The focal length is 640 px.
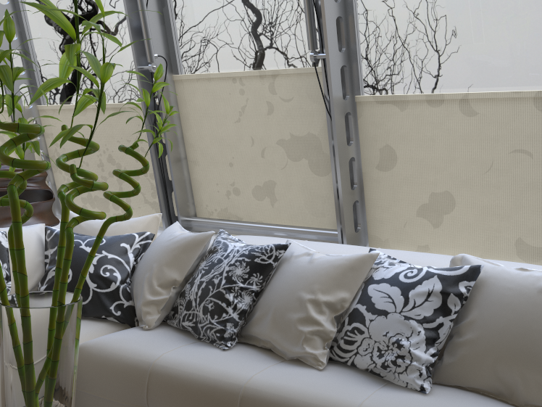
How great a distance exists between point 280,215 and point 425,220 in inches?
42.9

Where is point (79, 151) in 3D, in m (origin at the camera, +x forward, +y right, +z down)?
(1.76, -0.52, -0.14)

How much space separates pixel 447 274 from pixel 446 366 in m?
0.34

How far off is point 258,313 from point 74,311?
1.35 m

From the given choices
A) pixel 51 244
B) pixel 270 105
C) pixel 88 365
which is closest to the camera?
pixel 88 365

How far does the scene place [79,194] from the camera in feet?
5.14

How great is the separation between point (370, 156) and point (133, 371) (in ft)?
6.98

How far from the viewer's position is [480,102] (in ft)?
12.0

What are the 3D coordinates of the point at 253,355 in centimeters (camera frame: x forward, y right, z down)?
(271, -7, 64)

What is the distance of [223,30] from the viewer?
449 cm

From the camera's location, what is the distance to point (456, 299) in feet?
8.08

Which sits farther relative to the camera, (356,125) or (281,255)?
(356,125)

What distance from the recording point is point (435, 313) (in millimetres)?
2462

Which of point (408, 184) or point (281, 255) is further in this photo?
point (408, 184)

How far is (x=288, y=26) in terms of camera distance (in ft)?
13.8

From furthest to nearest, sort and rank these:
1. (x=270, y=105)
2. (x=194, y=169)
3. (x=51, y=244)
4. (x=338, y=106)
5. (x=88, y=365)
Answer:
(x=194, y=169), (x=270, y=105), (x=338, y=106), (x=51, y=244), (x=88, y=365)

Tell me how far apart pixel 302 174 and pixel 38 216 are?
1.98 meters

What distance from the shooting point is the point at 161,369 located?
265cm

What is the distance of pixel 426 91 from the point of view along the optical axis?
3876mm

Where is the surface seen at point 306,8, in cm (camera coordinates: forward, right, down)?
(379, 21, -116)

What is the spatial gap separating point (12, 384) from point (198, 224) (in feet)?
11.4

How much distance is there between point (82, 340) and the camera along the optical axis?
3.00 metres

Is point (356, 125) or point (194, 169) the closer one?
point (356, 125)
